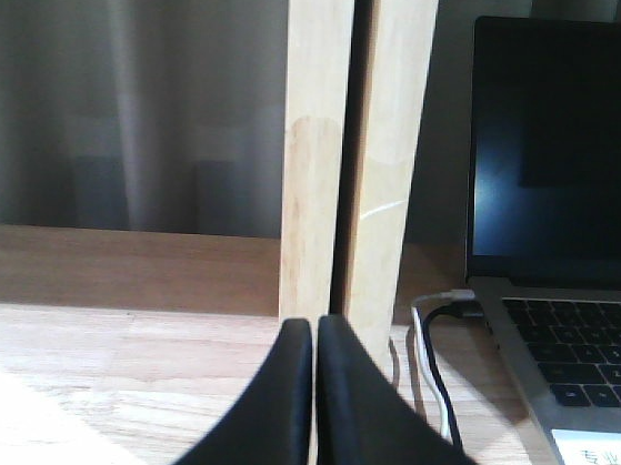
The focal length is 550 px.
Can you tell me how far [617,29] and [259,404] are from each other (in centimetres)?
48.9

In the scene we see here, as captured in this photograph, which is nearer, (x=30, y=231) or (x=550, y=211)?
(x=550, y=211)

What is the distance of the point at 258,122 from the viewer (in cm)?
54.3

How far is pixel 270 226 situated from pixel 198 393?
0.27 m

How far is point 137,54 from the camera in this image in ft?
1.67

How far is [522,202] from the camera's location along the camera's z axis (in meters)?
0.43

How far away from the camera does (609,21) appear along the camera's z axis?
482mm

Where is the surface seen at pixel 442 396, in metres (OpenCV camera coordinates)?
(0.074, 0.092, 0.307)

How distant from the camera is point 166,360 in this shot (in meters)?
0.35

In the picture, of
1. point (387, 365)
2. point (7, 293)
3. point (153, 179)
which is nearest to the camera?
point (387, 365)

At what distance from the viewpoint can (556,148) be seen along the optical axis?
0.43 metres

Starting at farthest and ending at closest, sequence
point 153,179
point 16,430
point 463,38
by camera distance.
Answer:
point 153,179
point 463,38
point 16,430

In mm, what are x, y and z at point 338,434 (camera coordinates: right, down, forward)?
(4, 26, 71)

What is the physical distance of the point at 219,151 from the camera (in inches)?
21.76

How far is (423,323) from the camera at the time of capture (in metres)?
0.37

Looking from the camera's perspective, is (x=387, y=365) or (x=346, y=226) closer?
(x=346, y=226)

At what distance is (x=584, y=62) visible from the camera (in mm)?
437

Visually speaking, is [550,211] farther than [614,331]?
Yes

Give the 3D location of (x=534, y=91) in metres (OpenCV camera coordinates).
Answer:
(0.178, -0.112, 0.432)

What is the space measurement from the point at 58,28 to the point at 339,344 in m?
0.51

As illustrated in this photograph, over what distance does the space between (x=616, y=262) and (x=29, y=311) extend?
0.44 m

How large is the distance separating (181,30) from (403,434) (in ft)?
1.65

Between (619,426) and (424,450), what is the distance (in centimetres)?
29.6
